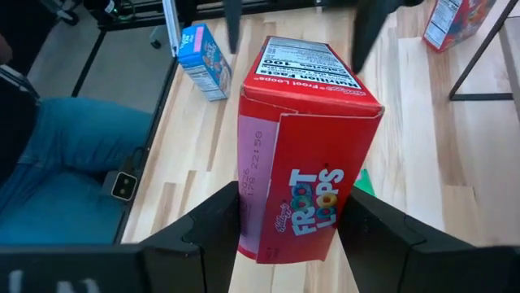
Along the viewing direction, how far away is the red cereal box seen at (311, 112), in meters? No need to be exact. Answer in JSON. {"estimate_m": 0.07}
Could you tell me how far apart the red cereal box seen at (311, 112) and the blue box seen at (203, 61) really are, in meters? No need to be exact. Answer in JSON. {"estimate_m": 0.39}
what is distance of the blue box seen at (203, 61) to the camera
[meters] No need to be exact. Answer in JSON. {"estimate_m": 0.43}
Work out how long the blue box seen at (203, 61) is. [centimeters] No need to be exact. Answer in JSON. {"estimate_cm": 13}
